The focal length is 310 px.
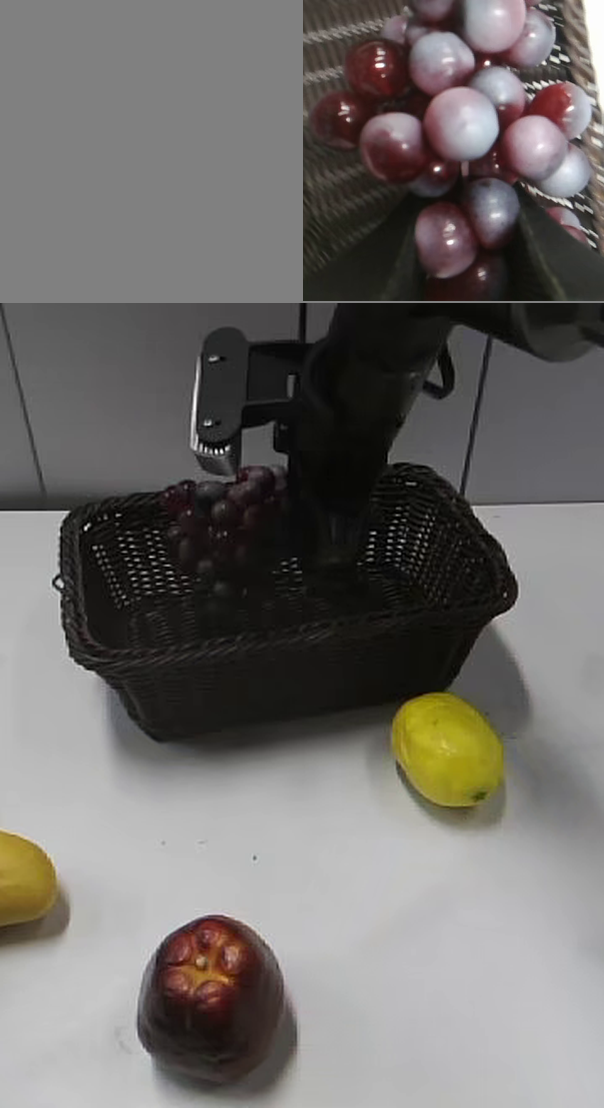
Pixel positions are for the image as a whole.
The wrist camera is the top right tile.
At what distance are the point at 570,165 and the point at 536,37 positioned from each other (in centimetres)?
4.0

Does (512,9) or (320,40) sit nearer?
(512,9)

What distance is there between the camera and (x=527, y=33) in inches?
3.49

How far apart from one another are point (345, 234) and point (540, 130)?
0.557 ft

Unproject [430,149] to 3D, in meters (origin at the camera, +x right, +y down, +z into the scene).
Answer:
(-0.006, 0.000, 0.083)

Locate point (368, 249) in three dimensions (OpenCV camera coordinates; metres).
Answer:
(-0.020, 0.023, 0.076)

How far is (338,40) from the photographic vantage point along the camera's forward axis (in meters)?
0.203

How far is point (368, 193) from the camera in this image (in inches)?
8.40

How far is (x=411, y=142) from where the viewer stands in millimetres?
79

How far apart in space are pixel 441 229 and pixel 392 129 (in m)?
0.029

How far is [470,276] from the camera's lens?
0.287ft

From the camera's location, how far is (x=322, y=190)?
0.204m

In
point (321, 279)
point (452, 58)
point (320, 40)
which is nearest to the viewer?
point (321, 279)

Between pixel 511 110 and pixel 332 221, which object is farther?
pixel 332 221

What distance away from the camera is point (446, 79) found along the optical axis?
8.5cm

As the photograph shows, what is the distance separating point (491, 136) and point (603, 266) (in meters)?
0.038

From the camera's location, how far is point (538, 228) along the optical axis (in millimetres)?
82
